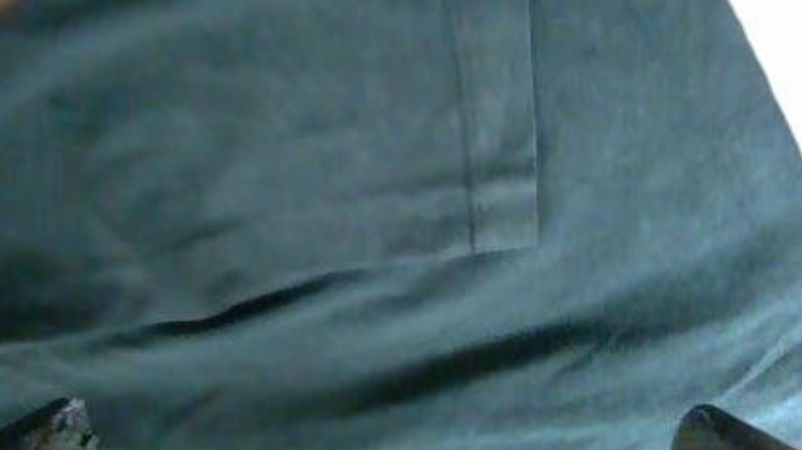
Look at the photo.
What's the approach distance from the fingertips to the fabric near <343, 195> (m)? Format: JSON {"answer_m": 0.140}
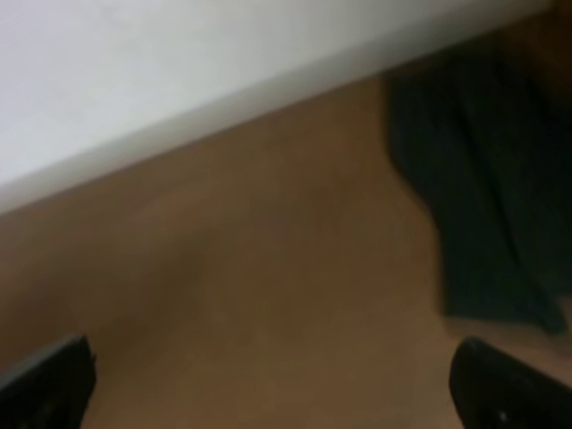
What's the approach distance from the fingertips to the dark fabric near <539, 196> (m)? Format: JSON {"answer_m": 0.276}
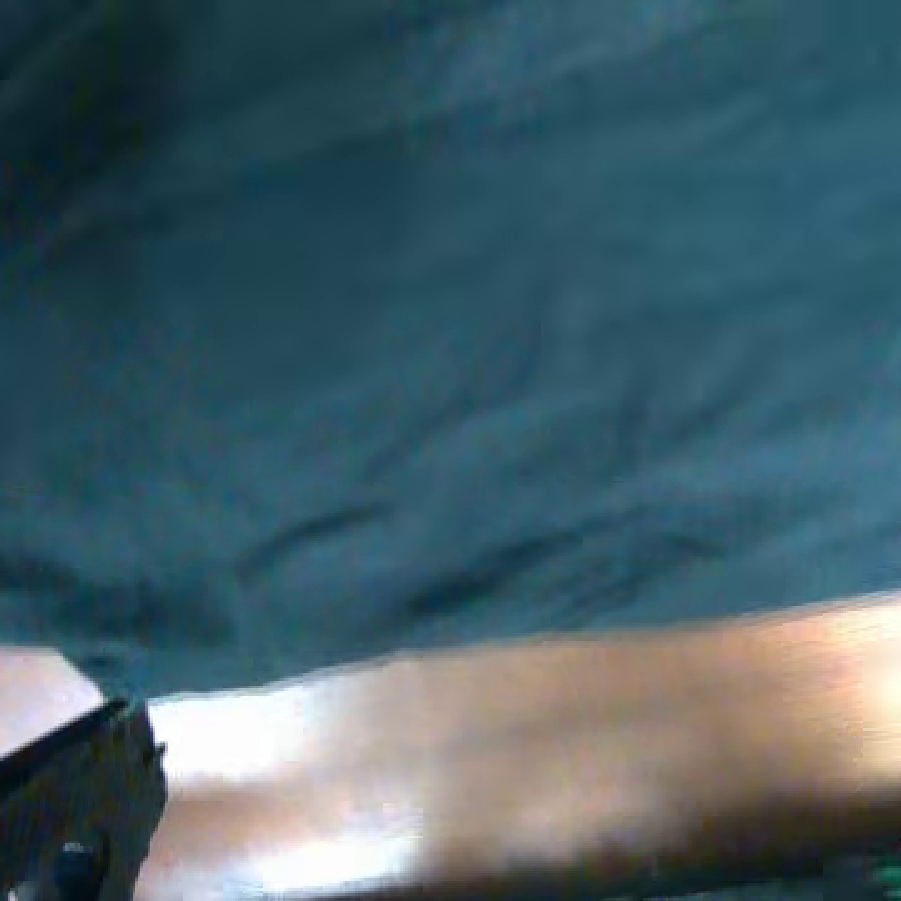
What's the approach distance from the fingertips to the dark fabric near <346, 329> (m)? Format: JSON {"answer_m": 0.235}
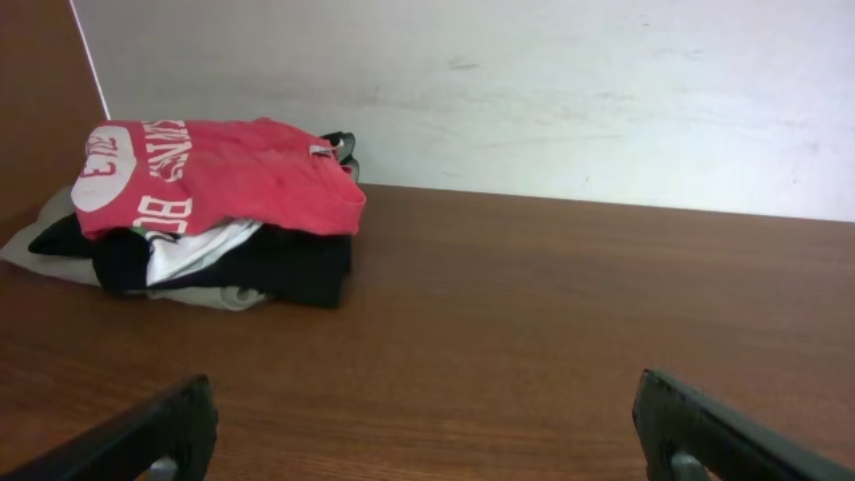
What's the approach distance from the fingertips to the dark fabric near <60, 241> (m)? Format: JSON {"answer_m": 0.275}
